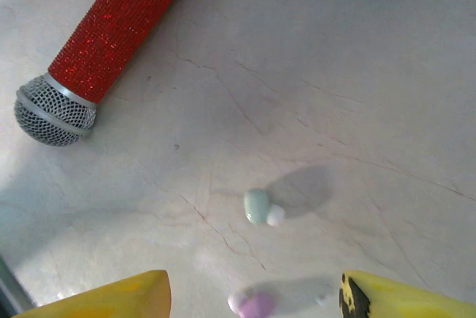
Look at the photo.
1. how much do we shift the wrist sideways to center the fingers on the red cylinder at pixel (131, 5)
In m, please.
Should be 0.083 m left.
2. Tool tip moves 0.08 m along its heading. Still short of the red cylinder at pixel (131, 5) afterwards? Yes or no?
Yes
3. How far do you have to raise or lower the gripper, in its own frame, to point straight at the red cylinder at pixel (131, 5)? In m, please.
It's 0.080 m up in the gripper's frame.
